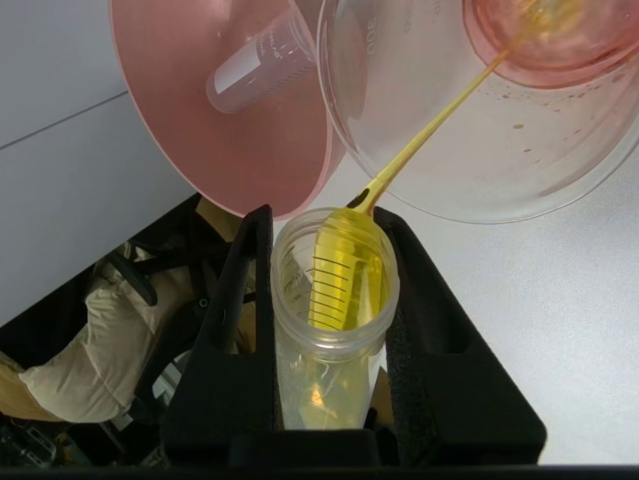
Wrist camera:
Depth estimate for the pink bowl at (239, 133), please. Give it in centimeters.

28.1

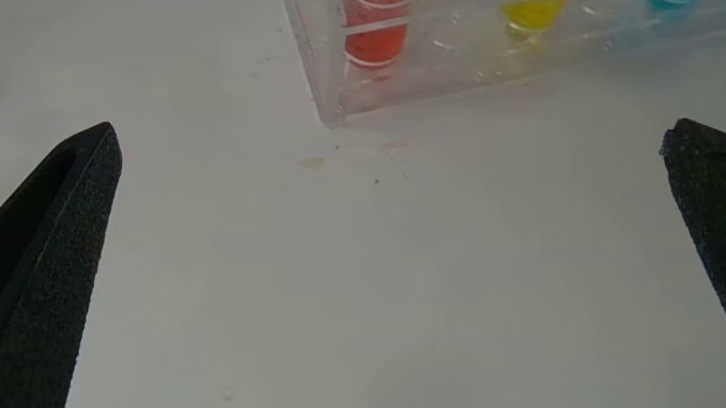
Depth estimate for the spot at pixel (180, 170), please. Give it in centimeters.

30.2

